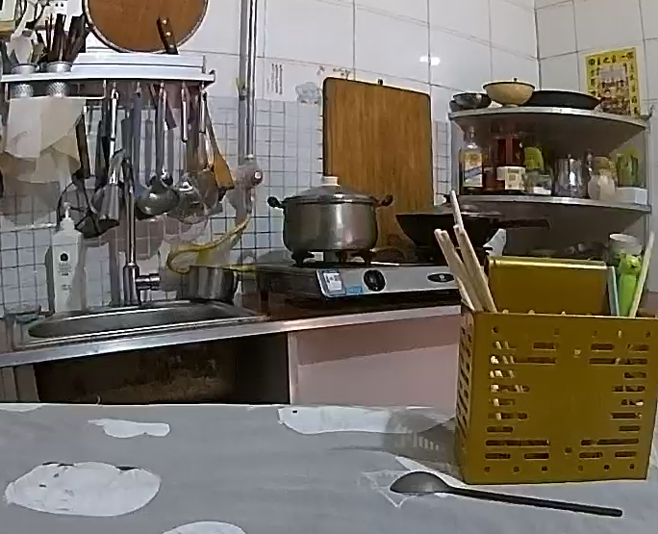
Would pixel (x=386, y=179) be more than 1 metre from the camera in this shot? Yes
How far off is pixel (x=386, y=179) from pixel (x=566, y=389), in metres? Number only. 1.636
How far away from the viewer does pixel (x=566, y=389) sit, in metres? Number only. 0.400
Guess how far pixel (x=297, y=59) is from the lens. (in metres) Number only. 1.837
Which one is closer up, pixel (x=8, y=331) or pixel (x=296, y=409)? pixel (x=296, y=409)
